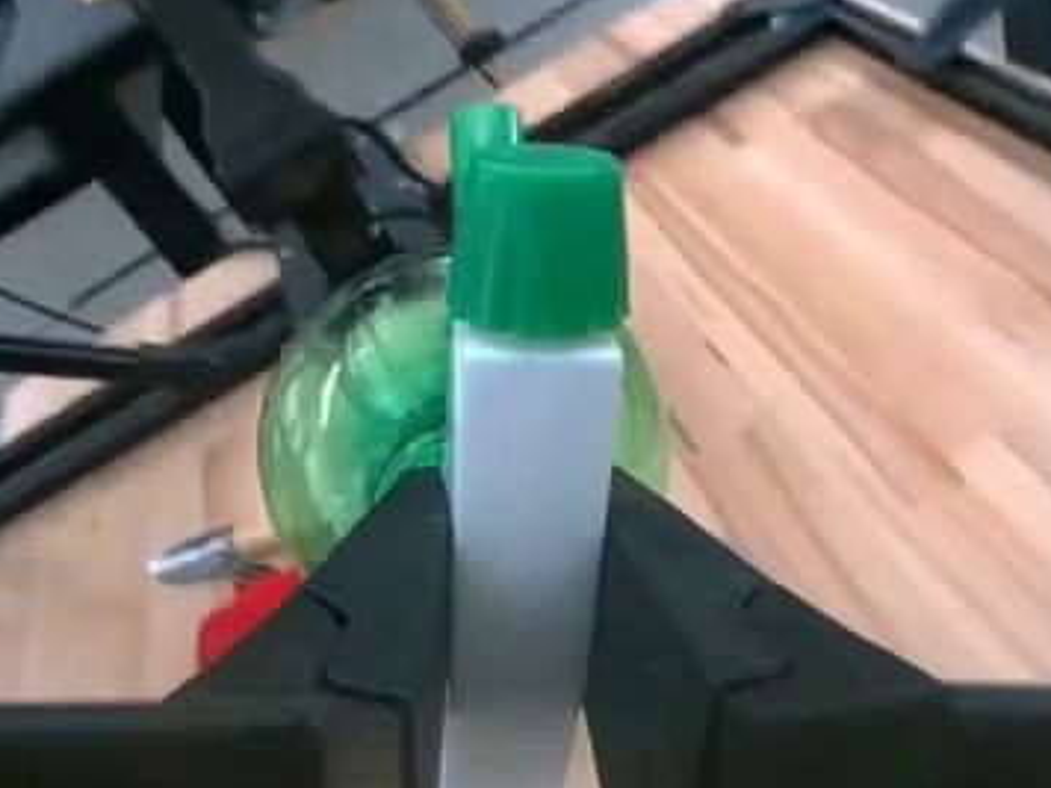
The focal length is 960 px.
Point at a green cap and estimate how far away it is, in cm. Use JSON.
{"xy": [532, 234], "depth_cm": 8.2}
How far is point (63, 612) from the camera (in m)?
0.625
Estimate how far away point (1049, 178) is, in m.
0.490
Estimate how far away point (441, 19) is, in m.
1.298
